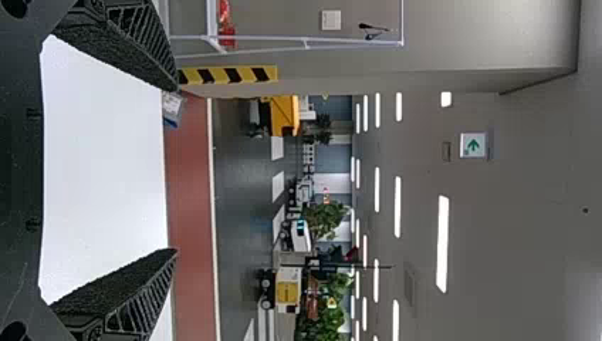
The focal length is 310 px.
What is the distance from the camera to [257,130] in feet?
16.199

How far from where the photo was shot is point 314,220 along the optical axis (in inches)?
342.21

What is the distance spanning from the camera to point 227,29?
1868 mm

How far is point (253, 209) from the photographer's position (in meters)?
4.951

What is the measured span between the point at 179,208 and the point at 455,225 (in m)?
3.078

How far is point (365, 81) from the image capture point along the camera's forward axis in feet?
7.391

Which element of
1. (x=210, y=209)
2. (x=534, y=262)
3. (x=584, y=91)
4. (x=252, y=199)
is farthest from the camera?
(x=252, y=199)

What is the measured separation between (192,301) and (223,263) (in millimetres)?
851

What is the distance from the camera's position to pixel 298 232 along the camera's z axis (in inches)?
289.38

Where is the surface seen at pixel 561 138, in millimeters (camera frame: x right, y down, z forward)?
(1723, -203, 2013)

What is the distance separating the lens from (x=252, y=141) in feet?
15.999

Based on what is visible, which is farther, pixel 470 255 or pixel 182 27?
pixel 470 255

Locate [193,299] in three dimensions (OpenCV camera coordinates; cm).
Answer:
(-93.5, 113.2, 266.5)

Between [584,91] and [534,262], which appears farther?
[534,262]

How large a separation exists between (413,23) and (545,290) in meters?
2.075

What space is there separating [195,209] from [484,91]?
8.825 feet

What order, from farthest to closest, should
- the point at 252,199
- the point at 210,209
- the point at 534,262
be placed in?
1. the point at 252,199
2. the point at 210,209
3. the point at 534,262

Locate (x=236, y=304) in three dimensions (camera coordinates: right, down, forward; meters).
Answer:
(-0.819, 1.716, 3.878)

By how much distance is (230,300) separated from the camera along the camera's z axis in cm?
367.0

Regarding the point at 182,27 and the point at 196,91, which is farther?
the point at 196,91

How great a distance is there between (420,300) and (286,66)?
4460 millimetres

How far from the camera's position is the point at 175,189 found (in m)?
2.344

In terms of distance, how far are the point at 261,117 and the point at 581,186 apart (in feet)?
12.402
